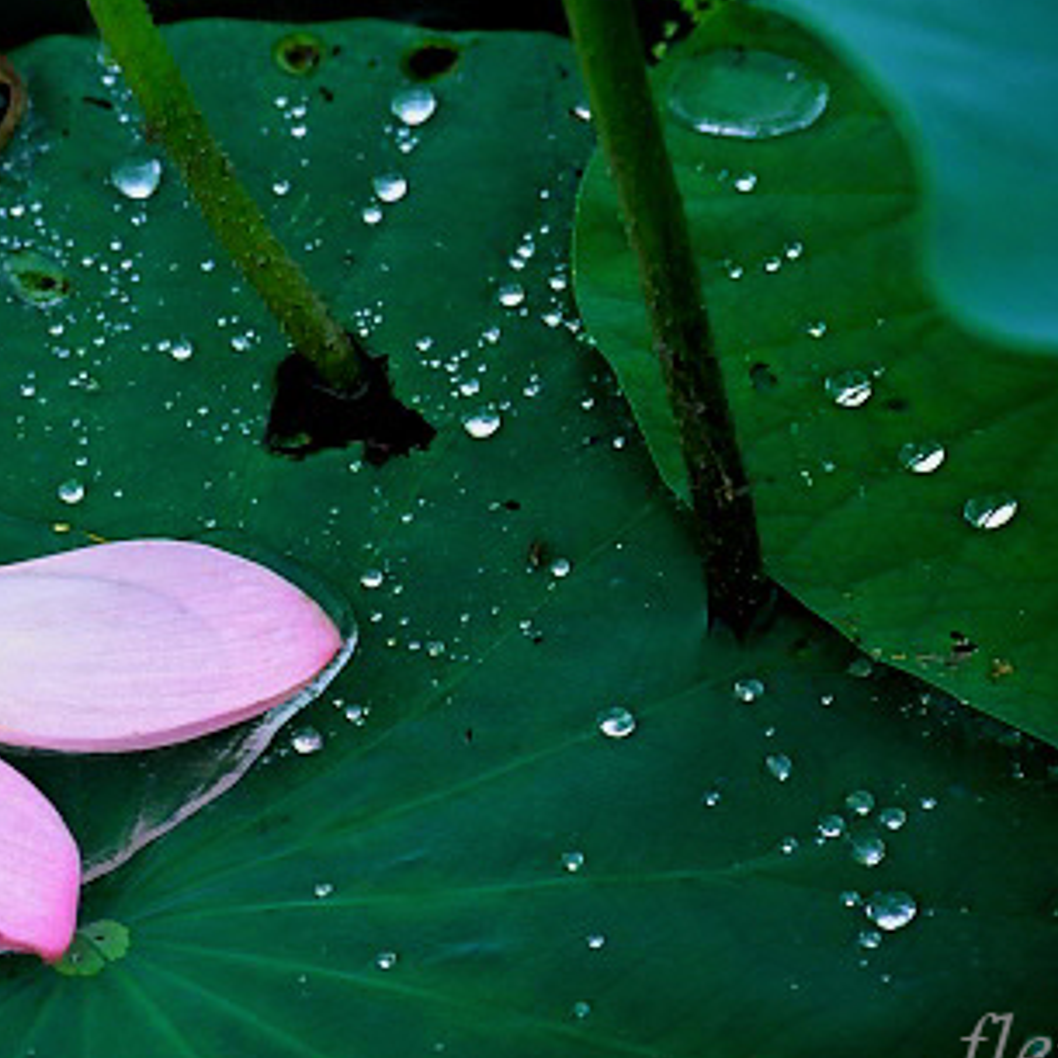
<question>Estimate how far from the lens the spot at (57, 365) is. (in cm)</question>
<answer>around 51.8 cm</answer>
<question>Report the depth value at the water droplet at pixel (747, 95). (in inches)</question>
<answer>around 19.8 in</answer>
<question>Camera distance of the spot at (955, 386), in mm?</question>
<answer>around 472 mm</answer>
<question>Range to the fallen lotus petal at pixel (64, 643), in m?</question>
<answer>around 0.463 m</answer>
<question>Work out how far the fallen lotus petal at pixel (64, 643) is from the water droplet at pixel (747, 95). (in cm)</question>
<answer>around 15.9 cm</answer>
